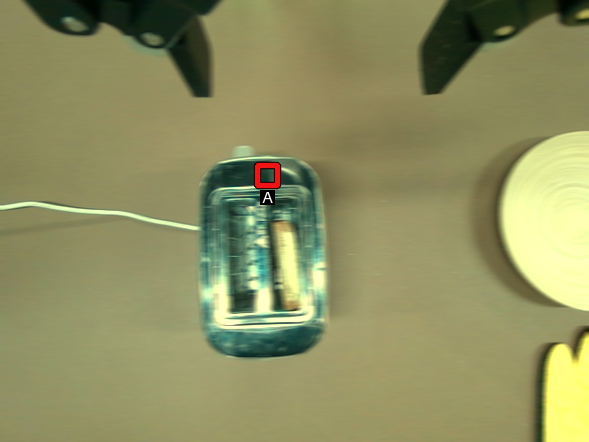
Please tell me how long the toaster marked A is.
~24.6 cm

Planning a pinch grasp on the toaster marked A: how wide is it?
~15.2 cm

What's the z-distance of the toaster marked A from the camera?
~44.9 cm

